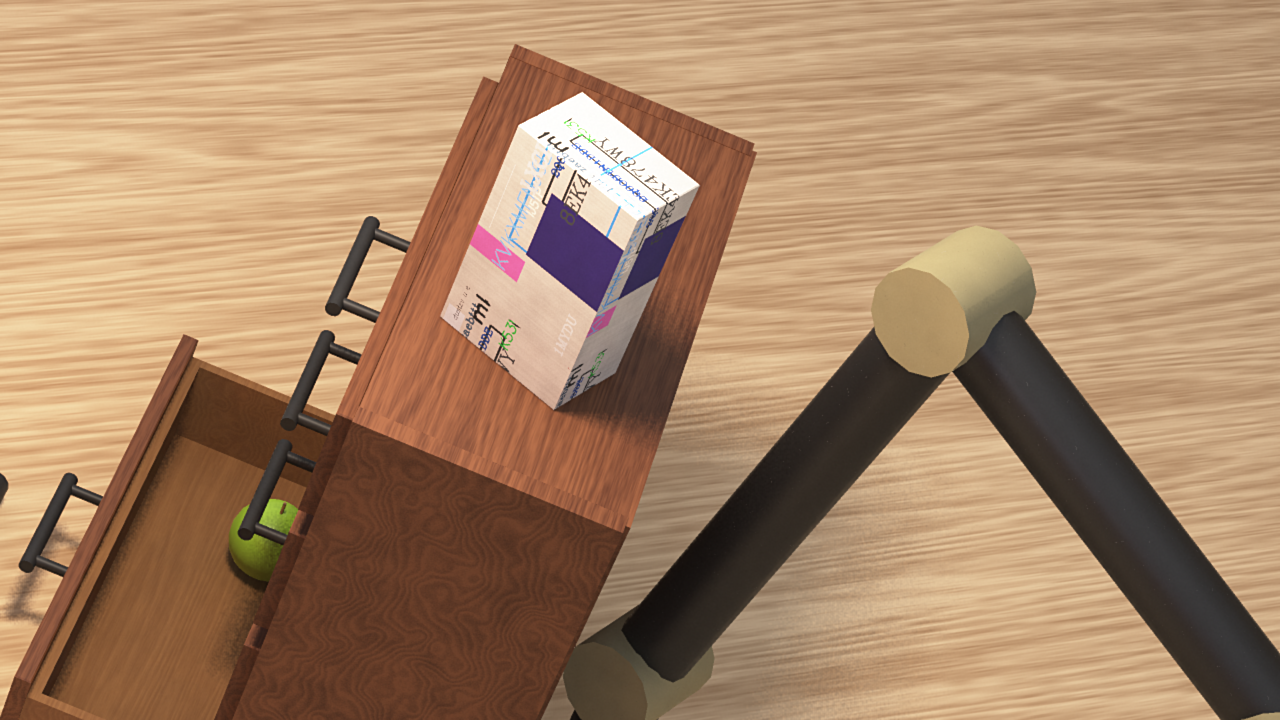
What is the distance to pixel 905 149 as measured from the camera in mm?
3893

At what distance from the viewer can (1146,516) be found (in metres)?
2.770

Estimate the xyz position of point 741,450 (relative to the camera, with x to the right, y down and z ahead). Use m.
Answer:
(0.081, 0.072, 3.513)

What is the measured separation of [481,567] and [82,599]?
0.390m

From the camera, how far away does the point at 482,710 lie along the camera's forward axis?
282.4 centimetres

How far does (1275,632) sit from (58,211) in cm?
103.2

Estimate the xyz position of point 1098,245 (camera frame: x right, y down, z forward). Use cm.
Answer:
(40.3, -10.1, 388.4)

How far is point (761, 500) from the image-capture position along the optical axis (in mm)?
2892

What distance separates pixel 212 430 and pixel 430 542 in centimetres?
55.5

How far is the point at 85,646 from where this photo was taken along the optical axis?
3086 mm

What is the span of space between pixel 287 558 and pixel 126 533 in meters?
0.391

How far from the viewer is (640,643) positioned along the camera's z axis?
9.864 feet

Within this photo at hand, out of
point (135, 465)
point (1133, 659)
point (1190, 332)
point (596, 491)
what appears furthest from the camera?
point (1190, 332)

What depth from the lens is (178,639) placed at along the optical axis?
312.2cm

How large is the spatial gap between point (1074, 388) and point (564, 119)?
363mm

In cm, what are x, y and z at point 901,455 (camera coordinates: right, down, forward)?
(21.2, 7.7, 357.6)

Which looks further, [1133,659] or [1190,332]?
[1190,332]

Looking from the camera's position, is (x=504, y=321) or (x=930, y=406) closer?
(x=504, y=321)

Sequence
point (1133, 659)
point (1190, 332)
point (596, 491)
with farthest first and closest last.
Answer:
point (1190, 332) → point (1133, 659) → point (596, 491)

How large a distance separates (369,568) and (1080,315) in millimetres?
1175

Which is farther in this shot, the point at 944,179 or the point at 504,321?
the point at 944,179

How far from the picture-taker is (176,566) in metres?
3.175

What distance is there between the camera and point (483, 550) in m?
2.745
